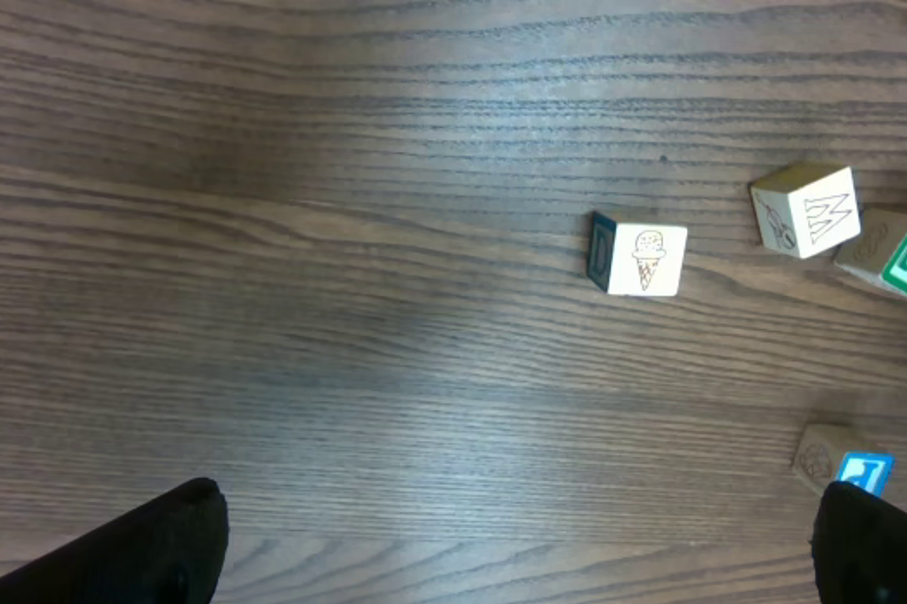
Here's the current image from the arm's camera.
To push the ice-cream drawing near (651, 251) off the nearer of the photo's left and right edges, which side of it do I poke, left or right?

left

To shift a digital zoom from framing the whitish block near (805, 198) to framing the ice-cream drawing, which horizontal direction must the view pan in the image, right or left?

left

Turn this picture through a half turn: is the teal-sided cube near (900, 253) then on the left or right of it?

left

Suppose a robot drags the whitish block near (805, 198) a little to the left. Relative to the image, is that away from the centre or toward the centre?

toward the centre

